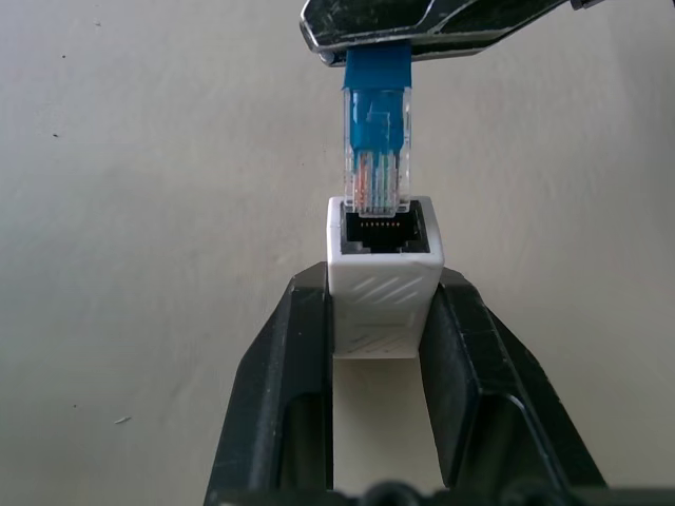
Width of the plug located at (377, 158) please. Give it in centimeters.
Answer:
Around 1.1 cm
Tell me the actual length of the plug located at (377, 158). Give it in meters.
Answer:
Around 0.030 m
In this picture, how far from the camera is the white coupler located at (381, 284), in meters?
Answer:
Around 0.078 m
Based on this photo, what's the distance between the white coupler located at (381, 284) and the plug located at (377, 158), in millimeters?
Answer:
Around 23 mm
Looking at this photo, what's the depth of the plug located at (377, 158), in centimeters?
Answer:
Around 7.4 cm
